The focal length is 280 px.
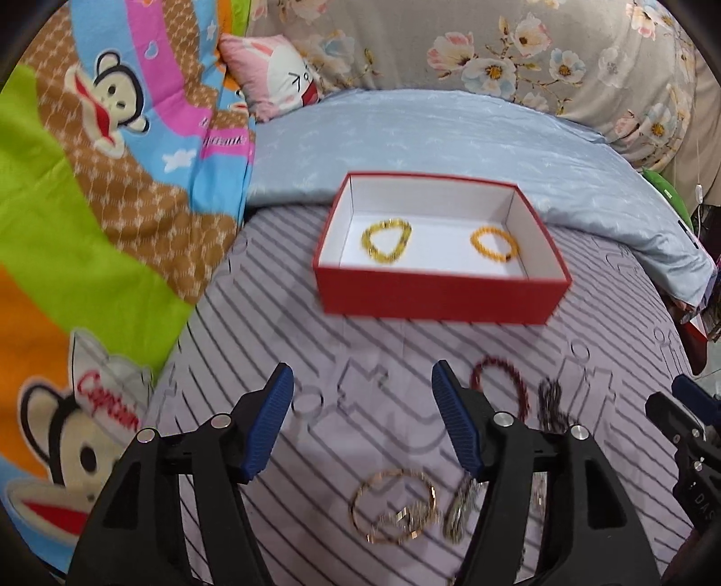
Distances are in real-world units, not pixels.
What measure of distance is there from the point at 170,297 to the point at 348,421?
0.892 ft

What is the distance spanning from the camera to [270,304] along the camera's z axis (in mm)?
278

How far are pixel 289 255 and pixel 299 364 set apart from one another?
0.487ft

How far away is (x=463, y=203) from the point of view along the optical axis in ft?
1.135

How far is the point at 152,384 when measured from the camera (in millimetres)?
215

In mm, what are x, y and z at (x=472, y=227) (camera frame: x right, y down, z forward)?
(152, -89, 350)

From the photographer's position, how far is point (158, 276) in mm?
281

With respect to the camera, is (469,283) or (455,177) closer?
(469,283)

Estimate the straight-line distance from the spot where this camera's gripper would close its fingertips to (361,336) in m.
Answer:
0.118

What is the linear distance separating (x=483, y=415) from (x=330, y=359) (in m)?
0.171

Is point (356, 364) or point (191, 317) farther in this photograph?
point (191, 317)

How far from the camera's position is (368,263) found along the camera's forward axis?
12.09 inches

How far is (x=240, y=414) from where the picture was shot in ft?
0.261

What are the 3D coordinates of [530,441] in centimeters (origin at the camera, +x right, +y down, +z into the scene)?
(4.9, 4.3, 6.0)

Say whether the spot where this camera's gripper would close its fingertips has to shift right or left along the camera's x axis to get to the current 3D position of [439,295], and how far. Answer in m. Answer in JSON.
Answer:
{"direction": "right", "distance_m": 0.066}

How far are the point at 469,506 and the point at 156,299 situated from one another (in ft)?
1.214

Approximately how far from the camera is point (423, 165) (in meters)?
0.410

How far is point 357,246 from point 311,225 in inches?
3.19

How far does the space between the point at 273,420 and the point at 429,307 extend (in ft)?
0.583

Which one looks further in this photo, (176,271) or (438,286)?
(176,271)

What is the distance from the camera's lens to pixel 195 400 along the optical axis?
0.672ft

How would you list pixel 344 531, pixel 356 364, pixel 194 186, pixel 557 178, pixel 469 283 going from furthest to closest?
pixel 557 178 → pixel 194 186 → pixel 356 364 → pixel 469 283 → pixel 344 531

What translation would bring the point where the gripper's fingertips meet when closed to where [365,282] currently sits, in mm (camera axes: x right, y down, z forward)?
(4, -43, 93)

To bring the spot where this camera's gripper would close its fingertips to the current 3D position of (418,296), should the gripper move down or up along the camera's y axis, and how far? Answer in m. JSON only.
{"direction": "up", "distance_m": 0.032}

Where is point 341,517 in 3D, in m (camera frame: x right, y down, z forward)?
(-0.013, 0.158, 0.147)

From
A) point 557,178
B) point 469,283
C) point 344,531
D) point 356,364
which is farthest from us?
point 557,178

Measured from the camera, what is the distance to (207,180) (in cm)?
37.8
